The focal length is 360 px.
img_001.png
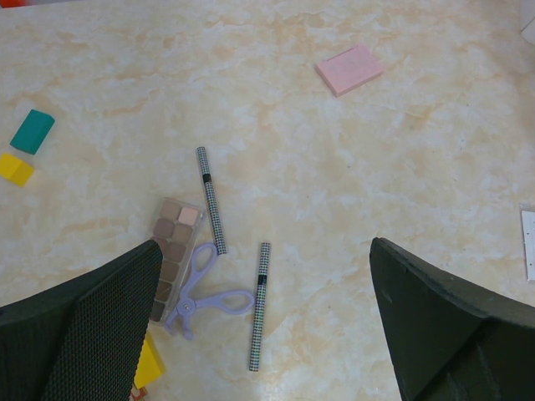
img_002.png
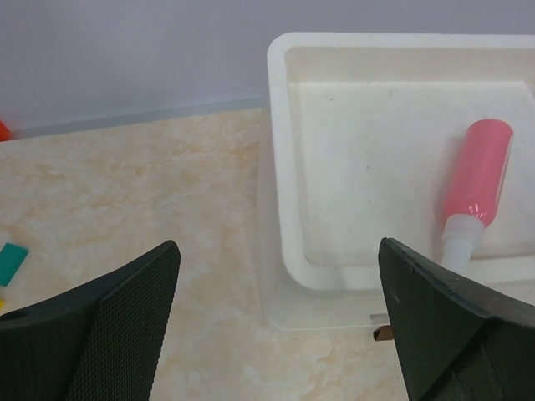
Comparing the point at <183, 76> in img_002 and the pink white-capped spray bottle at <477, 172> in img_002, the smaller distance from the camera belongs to the pink white-capped spray bottle at <477, 172> in img_002.
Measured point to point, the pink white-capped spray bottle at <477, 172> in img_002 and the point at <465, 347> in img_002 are 194 mm apart.
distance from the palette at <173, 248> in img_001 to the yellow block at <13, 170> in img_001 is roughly 194 mm
